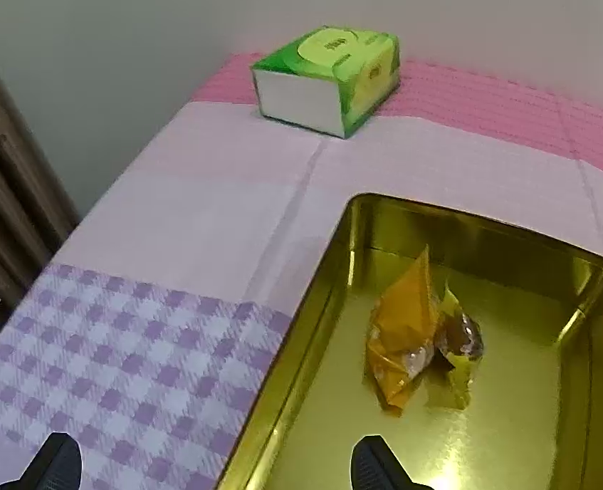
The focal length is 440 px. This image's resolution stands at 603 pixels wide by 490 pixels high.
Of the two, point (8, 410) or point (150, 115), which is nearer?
point (8, 410)

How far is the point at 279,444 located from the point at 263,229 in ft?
0.517

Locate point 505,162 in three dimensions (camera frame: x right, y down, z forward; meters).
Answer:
(0.185, -0.080, 0.360)

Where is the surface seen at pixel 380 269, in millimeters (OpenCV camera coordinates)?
(51, 15, 277)

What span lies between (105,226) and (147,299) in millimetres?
97

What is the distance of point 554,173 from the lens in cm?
35.0

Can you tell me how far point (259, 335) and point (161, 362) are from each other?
6.1 cm

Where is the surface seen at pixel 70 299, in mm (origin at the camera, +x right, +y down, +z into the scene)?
(-165, 36, 283)

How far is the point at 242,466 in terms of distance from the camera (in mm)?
169

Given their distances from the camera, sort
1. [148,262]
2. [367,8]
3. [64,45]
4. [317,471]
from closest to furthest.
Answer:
[317,471] < [148,262] < [367,8] < [64,45]

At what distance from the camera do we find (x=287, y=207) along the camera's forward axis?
0.329 metres

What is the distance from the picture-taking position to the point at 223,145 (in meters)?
0.399

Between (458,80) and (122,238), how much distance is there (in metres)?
0.404

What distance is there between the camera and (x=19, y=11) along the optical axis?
0.567 metres

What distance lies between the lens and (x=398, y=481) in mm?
84

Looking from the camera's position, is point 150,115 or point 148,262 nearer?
point 148,262

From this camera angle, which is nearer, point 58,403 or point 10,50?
point 58,403

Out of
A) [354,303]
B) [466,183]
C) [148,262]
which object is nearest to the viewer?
[354,303]

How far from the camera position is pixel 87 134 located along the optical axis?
2.508ft

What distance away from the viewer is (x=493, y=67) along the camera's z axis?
1.546ft

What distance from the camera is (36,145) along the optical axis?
2.704ft

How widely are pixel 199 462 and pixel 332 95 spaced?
0.302m

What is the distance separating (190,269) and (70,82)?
0.596 metres
